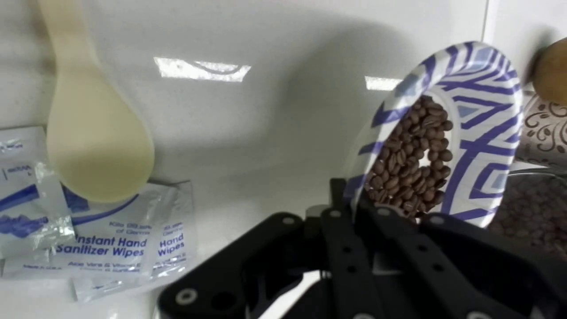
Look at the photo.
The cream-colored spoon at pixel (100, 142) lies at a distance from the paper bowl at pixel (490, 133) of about 20.7 cm.
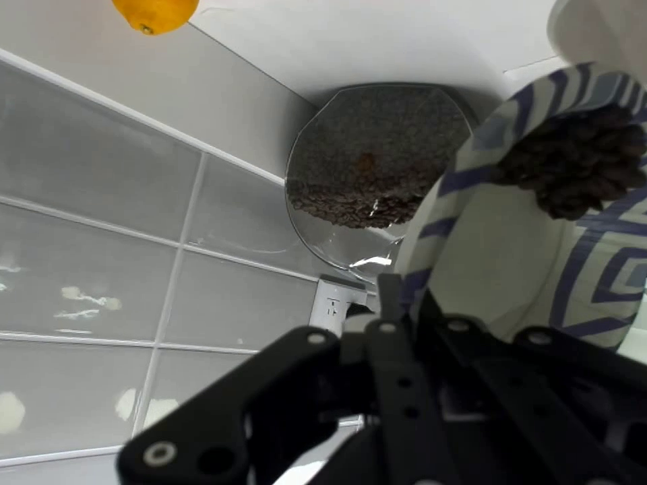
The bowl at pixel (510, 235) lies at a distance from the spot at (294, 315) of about 47.5 cm.
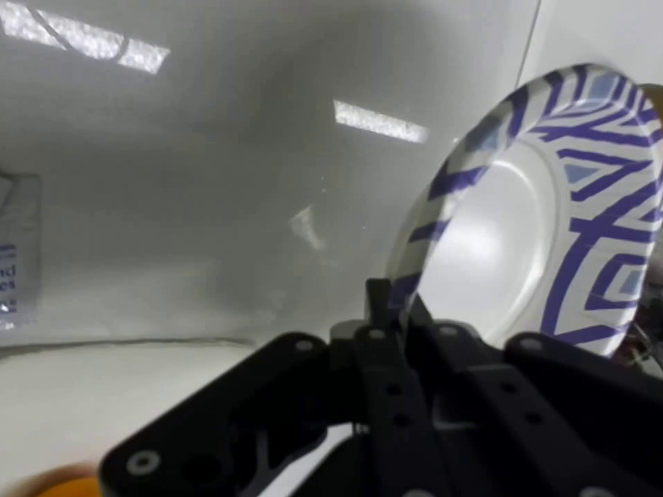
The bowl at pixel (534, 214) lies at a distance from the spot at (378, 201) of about 7.9 cm.
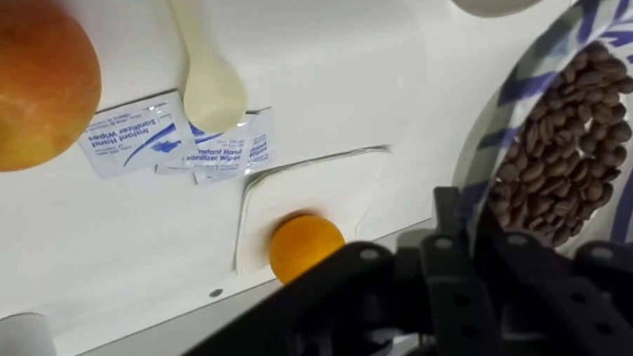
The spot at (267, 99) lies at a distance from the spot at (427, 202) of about 26.5 cm.
